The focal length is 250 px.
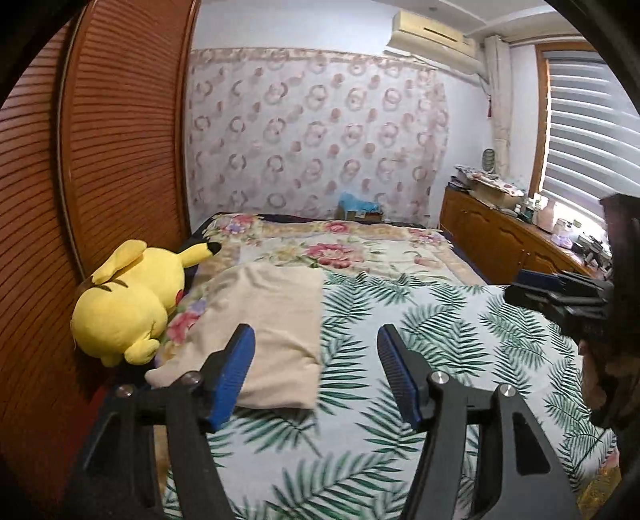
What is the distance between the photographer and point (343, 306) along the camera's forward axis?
0.38 m

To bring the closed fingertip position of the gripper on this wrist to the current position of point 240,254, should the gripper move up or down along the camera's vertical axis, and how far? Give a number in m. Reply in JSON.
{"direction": "up", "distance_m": 0.086}

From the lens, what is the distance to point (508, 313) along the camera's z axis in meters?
0.37

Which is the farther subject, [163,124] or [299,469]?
[163,124]

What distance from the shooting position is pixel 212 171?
1.83 meters

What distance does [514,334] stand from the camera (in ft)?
1.06

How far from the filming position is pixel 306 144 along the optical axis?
1828mm

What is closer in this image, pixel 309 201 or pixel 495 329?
pixel 495 329

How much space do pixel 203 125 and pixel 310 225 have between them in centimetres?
130.2

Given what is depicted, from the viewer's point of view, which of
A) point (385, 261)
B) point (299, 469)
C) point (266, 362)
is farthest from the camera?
point (385, 261)

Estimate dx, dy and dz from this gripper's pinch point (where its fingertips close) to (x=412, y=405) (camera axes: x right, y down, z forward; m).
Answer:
(0.032, 0.012, -0.062)

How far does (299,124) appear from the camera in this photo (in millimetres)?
1737

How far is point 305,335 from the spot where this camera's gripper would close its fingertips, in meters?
0.16

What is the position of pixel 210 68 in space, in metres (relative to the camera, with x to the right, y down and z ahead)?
(-0.875, -1.619, 1.377)

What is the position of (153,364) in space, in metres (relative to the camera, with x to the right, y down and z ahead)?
(-0.384, 0.231, 0.450)

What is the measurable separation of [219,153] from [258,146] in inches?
12.99

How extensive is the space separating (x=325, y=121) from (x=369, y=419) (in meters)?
2.02

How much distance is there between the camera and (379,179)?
200.6cm

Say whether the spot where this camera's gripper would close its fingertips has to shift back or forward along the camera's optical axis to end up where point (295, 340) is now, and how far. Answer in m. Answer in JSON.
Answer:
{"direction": "forward", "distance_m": 0.135}

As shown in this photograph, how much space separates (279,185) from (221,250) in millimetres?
1128

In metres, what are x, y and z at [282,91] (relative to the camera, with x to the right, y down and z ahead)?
(-0.277, -1.382, 1.583)

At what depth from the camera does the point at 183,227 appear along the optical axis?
1110mm

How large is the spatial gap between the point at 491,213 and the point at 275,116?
183.6 centimetres

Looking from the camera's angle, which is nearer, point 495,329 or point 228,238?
point 495,329

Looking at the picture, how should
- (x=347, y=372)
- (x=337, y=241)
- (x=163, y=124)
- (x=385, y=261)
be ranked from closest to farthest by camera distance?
(x=347, y=372), (x=163, y=124), (x=385, y=261), (x=337, y=241)

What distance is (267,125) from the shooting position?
5.622ft

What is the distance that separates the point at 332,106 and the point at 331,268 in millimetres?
1461
